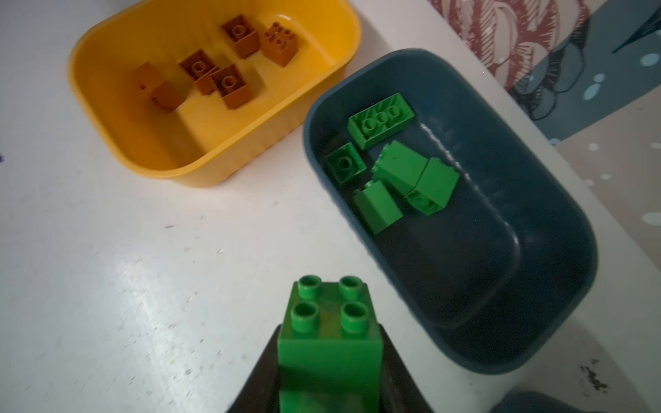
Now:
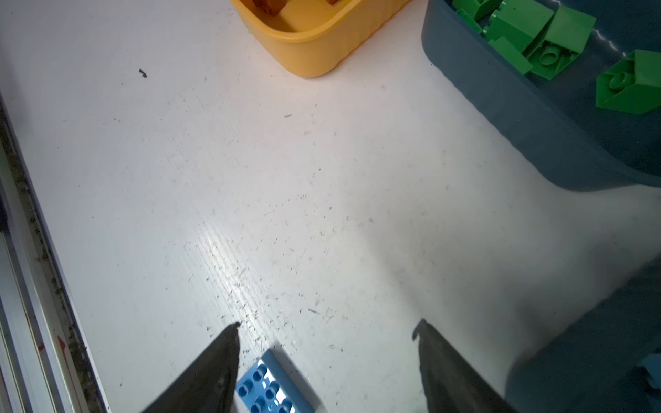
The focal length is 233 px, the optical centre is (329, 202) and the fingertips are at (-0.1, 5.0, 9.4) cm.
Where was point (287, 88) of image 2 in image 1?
[173, 195]
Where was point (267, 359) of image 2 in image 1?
out of view
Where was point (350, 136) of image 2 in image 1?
[234, 255]
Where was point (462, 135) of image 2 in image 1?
[344, 262]
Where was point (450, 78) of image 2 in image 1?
[336, 206]
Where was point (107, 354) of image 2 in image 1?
out of view
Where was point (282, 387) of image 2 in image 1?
out of view
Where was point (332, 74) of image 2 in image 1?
[223, 185]
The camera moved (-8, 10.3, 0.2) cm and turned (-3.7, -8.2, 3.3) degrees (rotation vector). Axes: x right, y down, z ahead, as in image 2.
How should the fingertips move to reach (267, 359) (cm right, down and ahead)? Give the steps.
In image 1: out of view, so can't triangulate
Estimated depth ~ 20.0 cm
Right of the camera ~ -5.4 cm
Down from the camera ~ 12.7 cm
Offset = (right, down, depth) - fingertips = (-5.4, 12.7, 20.0) - (-0.1, 5.0, 9.4) = (-5.3, 7.7, 10.6) cm
Between the fingers? no
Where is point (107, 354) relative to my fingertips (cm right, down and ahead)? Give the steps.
In image 1: out of view, so can't triangulate
Estimated depth ~ 22.6 cm
Right of the camera ~ -21.7 cm
Down from the camera ~ 13.9 cm
Offset = (right, down, depth) - fingertips = (-21.7, 13.9, 22.6) - (-0.1, 5.0, 9.4) = (-21.6, 8.9, 13.2) cm
Between the fingers? no
